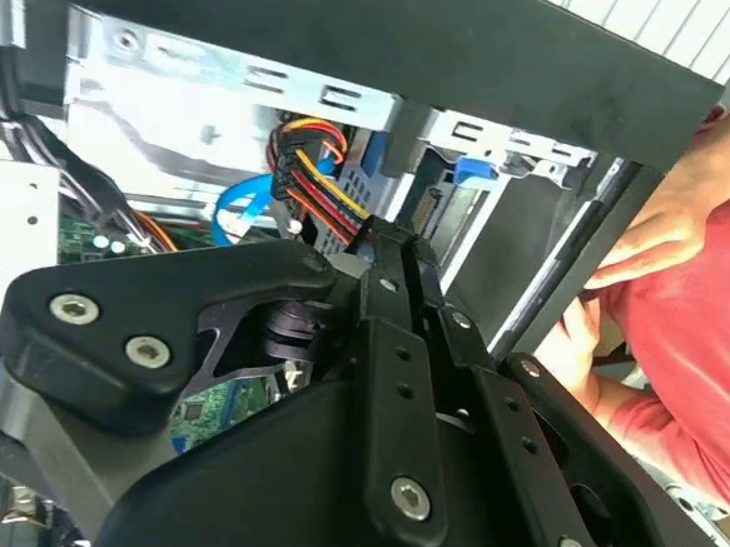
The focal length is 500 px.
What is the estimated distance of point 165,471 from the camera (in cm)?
5.9

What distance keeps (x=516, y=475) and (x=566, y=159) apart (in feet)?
0.479

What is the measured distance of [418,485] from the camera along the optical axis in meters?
0.065

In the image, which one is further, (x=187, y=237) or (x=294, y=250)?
(x=187, y=237)

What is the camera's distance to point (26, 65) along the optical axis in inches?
4.23

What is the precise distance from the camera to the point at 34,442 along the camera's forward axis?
67 mm

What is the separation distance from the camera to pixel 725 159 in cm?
48.5

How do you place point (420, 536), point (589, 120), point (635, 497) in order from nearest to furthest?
point (420, 536), point (635, 497), point (589, 120)

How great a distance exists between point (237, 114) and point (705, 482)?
0.745m

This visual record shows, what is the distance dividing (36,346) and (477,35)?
0.130 metres

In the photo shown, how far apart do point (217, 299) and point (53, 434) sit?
3.2cm

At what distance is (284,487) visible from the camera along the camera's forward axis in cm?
6.4

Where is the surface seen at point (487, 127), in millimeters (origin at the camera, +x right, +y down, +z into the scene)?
(40, -48, 165)

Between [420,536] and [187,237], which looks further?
[187,237]

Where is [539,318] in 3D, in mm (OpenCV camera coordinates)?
(85, 22, 243)

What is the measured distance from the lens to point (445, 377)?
0.109 meters

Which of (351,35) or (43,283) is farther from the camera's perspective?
(351,35)

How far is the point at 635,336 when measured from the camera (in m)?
0.729

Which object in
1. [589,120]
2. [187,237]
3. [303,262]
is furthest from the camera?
[187,237]

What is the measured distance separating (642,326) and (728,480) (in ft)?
0.714

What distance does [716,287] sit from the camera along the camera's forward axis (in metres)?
0.628

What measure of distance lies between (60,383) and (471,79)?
0.131 metres

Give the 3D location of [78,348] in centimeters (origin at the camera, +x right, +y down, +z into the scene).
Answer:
(-3.8, 1.0, 6.4)
